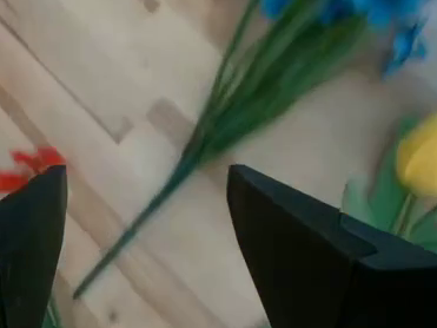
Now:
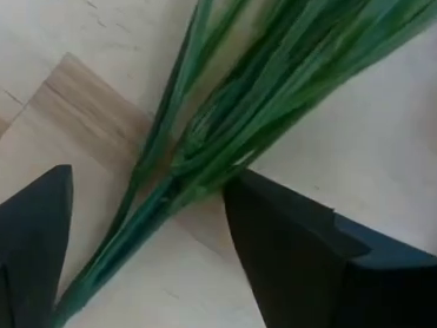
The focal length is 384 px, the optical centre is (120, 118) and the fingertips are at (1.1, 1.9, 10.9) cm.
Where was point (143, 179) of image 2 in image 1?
[189, 148]
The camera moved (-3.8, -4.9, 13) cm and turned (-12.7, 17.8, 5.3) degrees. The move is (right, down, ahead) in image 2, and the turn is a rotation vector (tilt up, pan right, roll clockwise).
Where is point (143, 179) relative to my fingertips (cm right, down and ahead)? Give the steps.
Same point in image 1: (189, 148)
Lens distortion: small
Corrected for the turn = (189, 148) rotated by (12.7, -17.8, -5.3) degrees = (67, 61)
Parallax in y = 61 - 179 = -118 px
Pixels from centre = 61 - 118 = -57 px
Depth = (focal length * move down - pixels from centre * move ahead) / parallax = (384 * (-4.9) - (-57) * 13) / (-118) = (-1881.6 - (-741)) / (-118) = -1140.6 / (-118) = 9.7 cm
Right of the camera = (x - centre x) * depth / focal length = (143 - 120) * 9.7 / 384 = 0.6 cm
Down from the camera = (y - centre y) * depth / focal length = (179 - 118) * 9.7 / 384 = 1.5 cm
From the fingertips = (right, down, depth) - fingertips = (0.6, 1.5, 9.7) - (1.1, 1.9, 10.9) = (-0.5, -0.4, -1.2) cm
Between the fingers? yes
